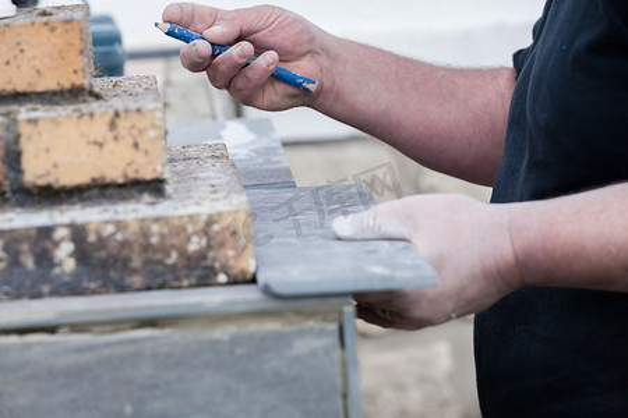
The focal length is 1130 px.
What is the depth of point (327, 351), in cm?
88.7
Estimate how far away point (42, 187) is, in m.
0.933
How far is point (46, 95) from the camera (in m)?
0.957
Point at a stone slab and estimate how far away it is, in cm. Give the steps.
Position in the image: (318, 250)
Edges: (253, 222), (436, 282)
Size in the image = sqrt((436 - 253)^2 + (282 - 222)^2) = 193 px
Physical size: about 16.0 cm
Distance from the camera = focal length * physical size / size in the image = 1130 * 16.0 / 193 = 93.7 cm
